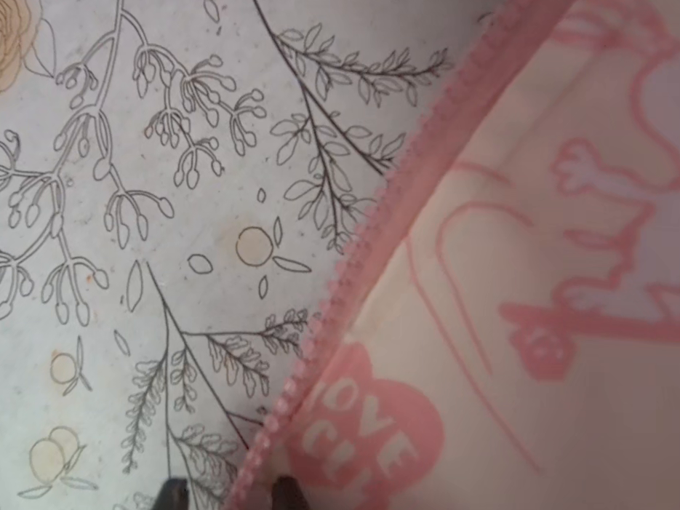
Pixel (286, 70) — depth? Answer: About 4.8 inches
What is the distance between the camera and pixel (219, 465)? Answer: About 4.4 inches
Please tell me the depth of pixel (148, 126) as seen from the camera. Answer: About 4.6 inches
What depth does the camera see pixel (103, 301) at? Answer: About 4.4 inches
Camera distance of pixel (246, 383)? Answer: About 4.5 inches
